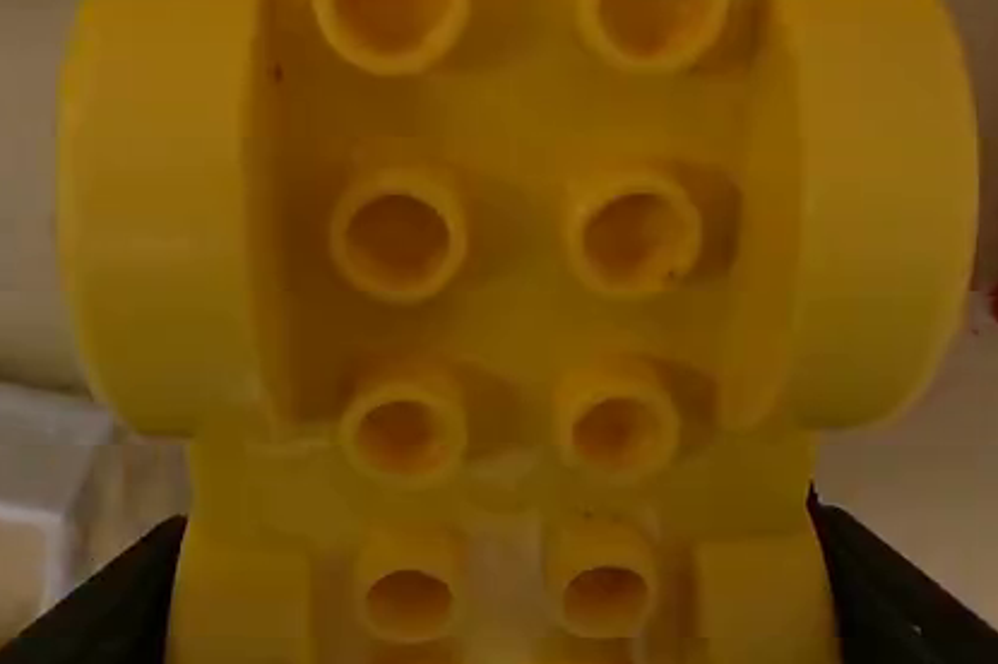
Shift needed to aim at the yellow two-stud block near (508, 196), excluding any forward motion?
0.0 cm right, then 4.6 cm up
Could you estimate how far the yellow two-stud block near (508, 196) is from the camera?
6.4 cm
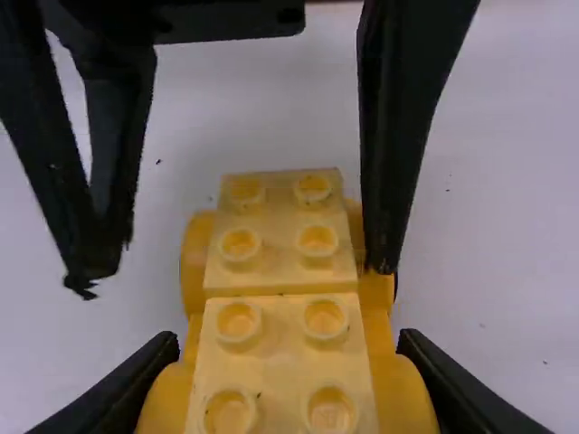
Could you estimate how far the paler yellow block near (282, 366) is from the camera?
6.4 cm
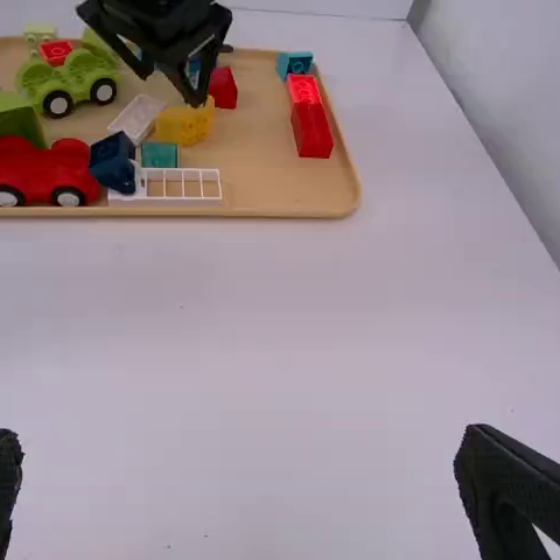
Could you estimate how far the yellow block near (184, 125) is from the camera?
43.2 cm
